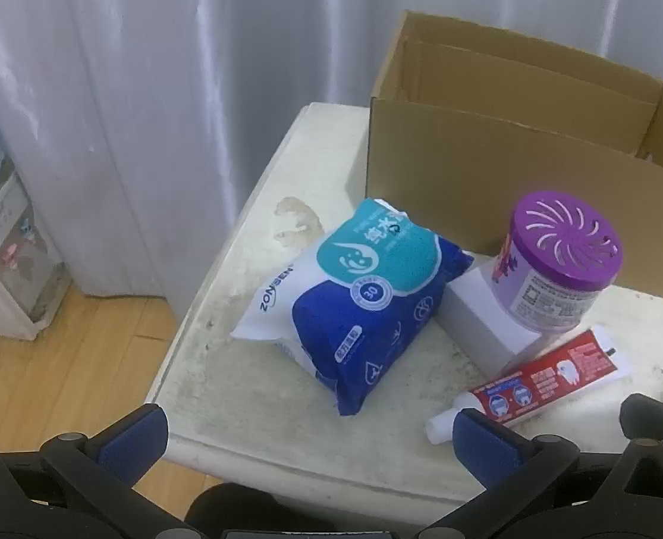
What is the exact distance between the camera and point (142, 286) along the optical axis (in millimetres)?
979

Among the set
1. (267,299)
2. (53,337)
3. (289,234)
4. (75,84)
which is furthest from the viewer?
(53,337)

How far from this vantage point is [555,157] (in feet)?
0.842

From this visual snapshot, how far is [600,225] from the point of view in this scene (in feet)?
0.751

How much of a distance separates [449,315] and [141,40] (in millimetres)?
543

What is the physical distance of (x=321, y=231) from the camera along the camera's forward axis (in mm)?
349

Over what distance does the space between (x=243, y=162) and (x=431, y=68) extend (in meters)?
0.332

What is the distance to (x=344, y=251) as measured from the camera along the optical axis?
250 mm

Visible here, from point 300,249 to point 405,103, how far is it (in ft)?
0.447

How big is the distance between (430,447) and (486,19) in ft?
1.659

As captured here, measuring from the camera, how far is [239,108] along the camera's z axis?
23.81 inches

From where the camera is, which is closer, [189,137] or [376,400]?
[376,400]

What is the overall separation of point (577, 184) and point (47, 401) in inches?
41.72

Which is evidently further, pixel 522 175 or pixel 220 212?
pixel 220 212

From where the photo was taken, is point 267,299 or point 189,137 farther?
point 189,137

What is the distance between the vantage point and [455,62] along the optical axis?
448 mm

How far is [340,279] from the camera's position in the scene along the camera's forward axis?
0.774ft

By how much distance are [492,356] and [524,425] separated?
4.9 cm

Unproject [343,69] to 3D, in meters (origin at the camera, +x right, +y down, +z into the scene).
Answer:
(0.020, -0.289, 0.592)

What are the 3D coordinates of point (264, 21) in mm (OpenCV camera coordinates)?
(-84, -337, 524)

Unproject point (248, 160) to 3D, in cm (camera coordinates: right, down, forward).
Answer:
(-12.8, -17.2, 67.3)

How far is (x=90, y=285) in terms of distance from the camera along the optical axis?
3.242ft

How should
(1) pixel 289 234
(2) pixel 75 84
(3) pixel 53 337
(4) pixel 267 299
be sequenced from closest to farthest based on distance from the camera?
(4) pixel 267 299 → (1) pixel 289 234 → (2) pixel 75 84 → (3) pixel 53 337
